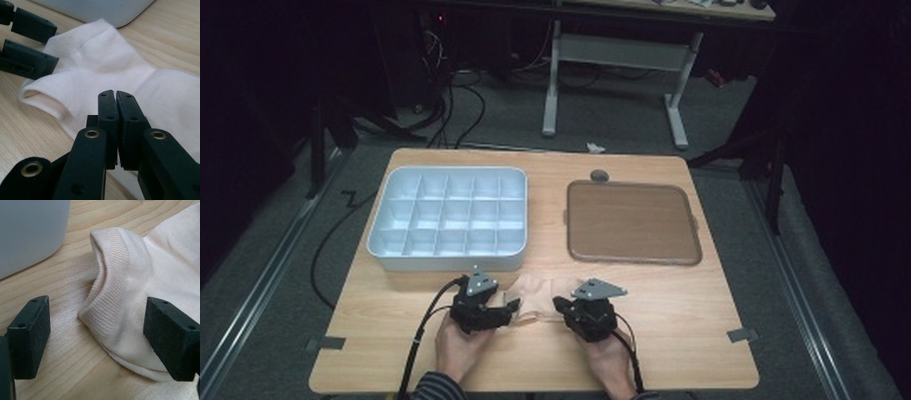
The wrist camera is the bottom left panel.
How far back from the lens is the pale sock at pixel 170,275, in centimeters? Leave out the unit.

13.3

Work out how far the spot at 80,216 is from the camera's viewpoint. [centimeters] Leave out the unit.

17.1

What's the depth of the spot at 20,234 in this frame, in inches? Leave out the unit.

3.7

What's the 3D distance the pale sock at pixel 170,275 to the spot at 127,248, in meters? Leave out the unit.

0.039

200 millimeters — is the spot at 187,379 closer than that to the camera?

Yes.

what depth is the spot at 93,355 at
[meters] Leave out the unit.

0.104

